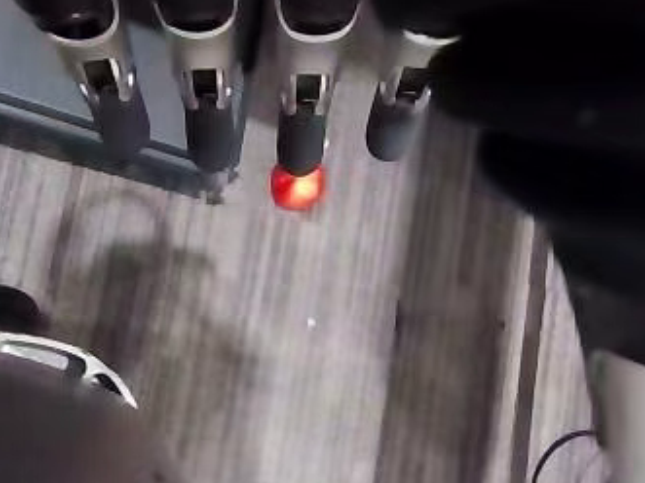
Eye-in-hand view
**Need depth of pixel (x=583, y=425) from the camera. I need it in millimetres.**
808 mm.

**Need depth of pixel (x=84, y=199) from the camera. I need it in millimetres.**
567 mm.

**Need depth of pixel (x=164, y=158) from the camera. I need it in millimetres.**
491 mm.

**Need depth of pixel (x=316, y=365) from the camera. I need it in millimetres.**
652 mm.

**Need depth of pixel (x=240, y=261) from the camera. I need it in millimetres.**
629 mm.

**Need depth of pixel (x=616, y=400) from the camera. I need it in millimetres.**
98 mm.

